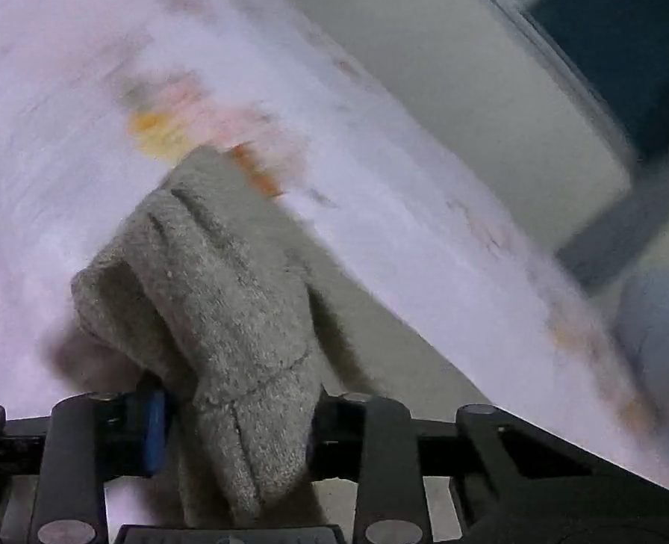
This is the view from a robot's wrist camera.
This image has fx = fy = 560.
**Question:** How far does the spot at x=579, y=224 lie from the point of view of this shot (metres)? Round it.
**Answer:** 1.84 metres

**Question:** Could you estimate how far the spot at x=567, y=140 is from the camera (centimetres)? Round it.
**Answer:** 172 centimetres

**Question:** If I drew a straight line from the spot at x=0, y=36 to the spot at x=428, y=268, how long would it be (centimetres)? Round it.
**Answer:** 39 centimetres

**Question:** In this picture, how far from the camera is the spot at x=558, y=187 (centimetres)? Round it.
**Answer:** 178 centimetres

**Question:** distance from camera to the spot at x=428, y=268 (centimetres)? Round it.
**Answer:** 50 centimetres

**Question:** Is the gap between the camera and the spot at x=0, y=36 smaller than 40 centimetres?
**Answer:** yep

